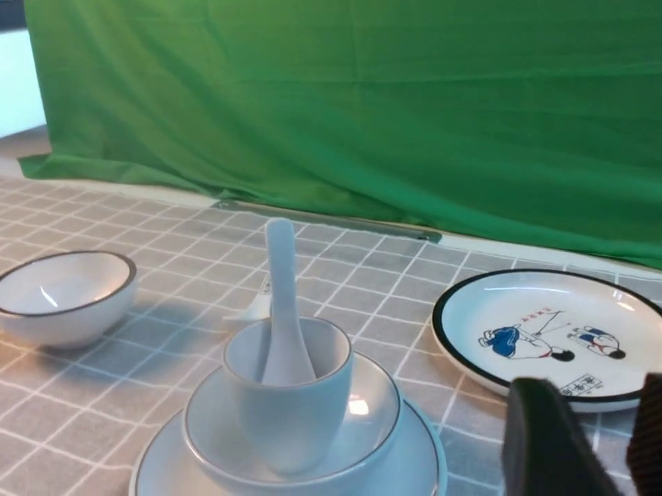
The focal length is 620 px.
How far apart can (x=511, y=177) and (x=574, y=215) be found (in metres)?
0.075

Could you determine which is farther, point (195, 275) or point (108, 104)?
point (108, 104)

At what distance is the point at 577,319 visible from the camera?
51.9cm

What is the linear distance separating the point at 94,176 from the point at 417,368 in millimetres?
612

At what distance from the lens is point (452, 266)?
2.056ft

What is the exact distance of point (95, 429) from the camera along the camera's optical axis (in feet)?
1.429

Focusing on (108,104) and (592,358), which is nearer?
(592,358)

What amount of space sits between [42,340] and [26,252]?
0.250 m

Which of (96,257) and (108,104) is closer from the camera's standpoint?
(96,257)

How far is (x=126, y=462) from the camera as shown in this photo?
0.405 meters

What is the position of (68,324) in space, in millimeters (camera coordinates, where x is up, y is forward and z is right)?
(-58, 483, -196)

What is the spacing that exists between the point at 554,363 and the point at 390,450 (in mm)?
188

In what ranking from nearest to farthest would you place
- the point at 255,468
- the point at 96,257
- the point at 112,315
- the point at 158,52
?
the point at 255,468, the point at 112,315, the point at 96,257, the point at 158,52

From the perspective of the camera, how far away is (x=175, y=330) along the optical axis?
54.5 cm

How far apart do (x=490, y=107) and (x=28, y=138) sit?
2.779 ft

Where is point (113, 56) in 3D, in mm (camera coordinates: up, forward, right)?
(251, 850, -285)

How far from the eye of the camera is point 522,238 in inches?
26.14

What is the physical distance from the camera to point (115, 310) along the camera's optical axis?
1.661 feet

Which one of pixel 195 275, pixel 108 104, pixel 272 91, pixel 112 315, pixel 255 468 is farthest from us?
pixel 108 104

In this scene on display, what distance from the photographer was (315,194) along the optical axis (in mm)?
771

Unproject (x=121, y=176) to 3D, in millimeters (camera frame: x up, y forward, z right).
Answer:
(99, 889, -289)

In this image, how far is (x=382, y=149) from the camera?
0.712 meters

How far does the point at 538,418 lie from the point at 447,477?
275mm
